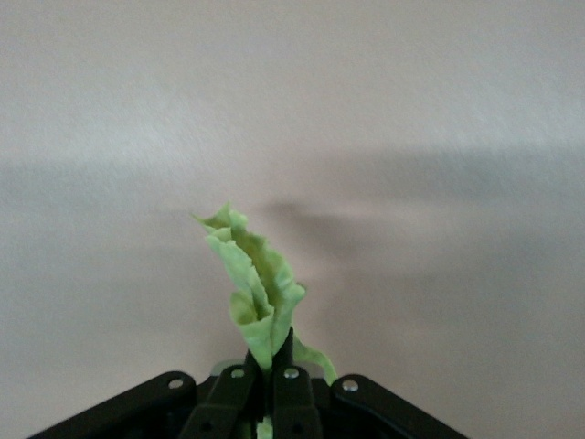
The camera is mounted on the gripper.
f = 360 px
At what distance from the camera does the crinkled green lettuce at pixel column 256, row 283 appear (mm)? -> 121
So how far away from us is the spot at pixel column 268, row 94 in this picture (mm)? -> 211
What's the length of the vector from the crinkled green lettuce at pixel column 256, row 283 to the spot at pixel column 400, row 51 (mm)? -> 166
